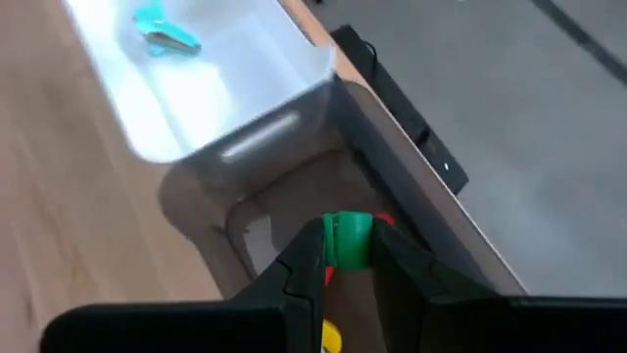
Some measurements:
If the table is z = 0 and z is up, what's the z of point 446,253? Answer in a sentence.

It's 2.3 cm up.

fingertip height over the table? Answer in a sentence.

The drop is 13.6 cm.

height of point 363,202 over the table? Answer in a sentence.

It's 0.0 cm up.

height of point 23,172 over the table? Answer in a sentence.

Its height is 0.0 cm.

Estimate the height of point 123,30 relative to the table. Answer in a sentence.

It's 2.6 cm up.

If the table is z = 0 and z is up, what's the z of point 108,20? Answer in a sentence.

It's 3.7 cm up.

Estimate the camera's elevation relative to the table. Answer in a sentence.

It's 24.6 cm up.

